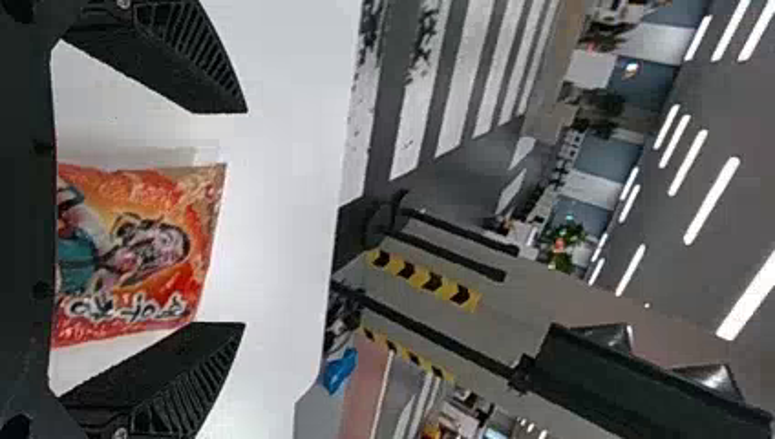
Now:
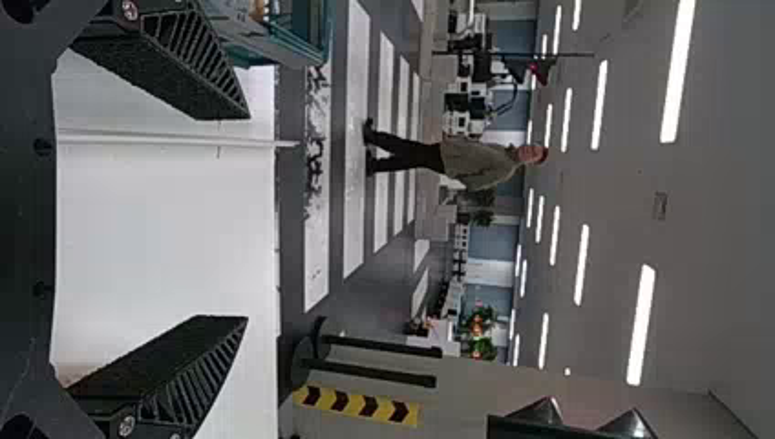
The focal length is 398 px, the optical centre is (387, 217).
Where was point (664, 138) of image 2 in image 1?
out of view
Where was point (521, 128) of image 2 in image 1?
[691, 26]
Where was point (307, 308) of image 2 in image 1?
[393, 176]
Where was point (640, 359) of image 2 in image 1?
[744, 319]
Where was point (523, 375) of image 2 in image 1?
[597, 296]
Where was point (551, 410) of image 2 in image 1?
[620, 335]
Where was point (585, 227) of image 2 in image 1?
[733, 161]
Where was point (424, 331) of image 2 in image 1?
[505, 231]
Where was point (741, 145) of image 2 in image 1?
out of view
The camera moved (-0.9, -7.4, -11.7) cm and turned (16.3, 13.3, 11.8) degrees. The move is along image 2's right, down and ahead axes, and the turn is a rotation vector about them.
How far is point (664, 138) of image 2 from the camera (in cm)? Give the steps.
Match in image 1: out of view, so can't triangulate
Estimated depth ≈ 355.3 cm
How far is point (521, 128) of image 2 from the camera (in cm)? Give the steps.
Match in image 1: (691, 26)
Lens distortion: small
Without the rotation = (691, 26) rotated by (-16.3, -13.3, -11.8) degrees = (521, 128)
Parallax in x = 521 - 521 = 0 px, too small to triangulate
Estimated depth ≈ 1341.4 cm
